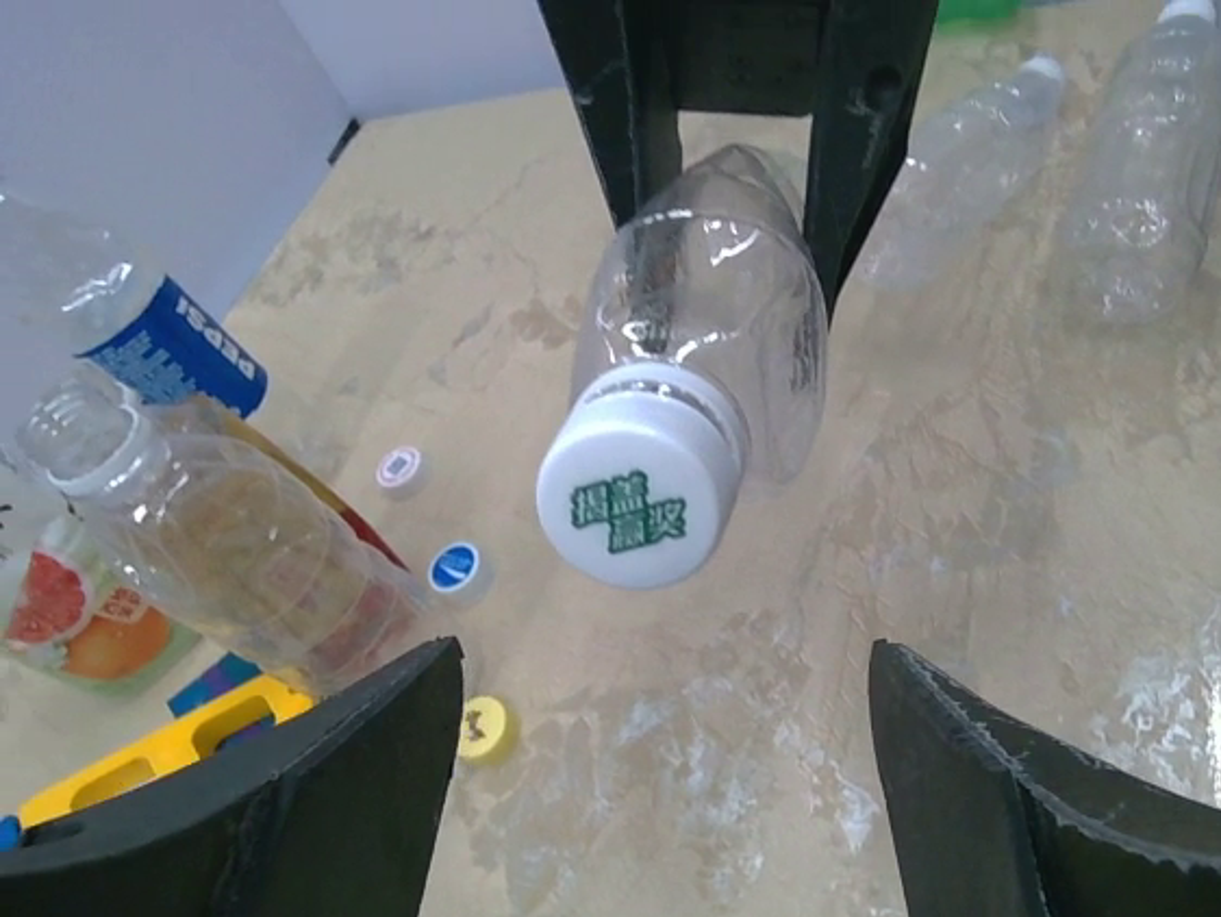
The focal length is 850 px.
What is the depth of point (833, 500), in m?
0.401
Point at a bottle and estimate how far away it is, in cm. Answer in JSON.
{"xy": [698, 392], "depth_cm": 13.4}
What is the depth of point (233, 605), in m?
0.284
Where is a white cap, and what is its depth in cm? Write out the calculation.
Location: (639, 476)
Opposite edges: (593, 576), (694, 374)
Size in pixels = √((694 - 593)² + (576 - 374)²) = 226 px
True size ≈ 3.6 cm
Distance = focal length × true size / size in pixels = 850 × 3.6 / 226 = 13.5 cm
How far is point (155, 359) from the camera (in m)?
0.423
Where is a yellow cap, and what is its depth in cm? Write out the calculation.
Location: (489, 729)
Opposite edges: (484, 763), (492, 696)
Size in pixels = √((492 - 484)² + (763 - 696)²) = 67 px
True size ≈ 2.9 cm
Distance = focal length × true size / size in pixels = 850 × 2.9 / 67 = 36.8 cm
